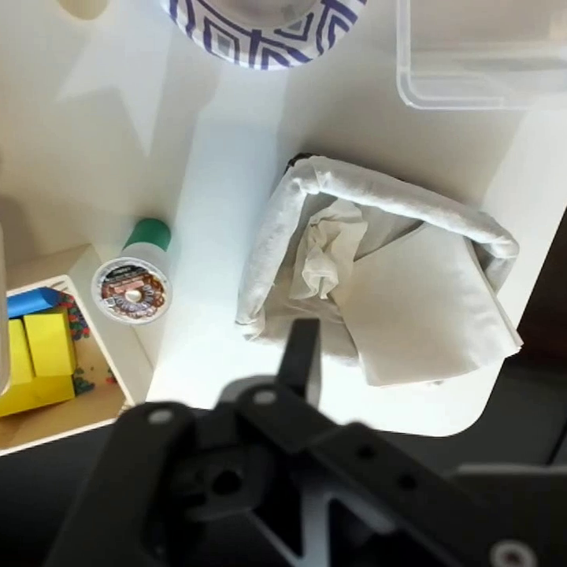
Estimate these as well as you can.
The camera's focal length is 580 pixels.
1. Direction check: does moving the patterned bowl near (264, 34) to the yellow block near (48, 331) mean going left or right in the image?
left
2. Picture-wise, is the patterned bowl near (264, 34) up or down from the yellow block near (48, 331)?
up
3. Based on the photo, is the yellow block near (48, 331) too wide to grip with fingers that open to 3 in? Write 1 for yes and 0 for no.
0
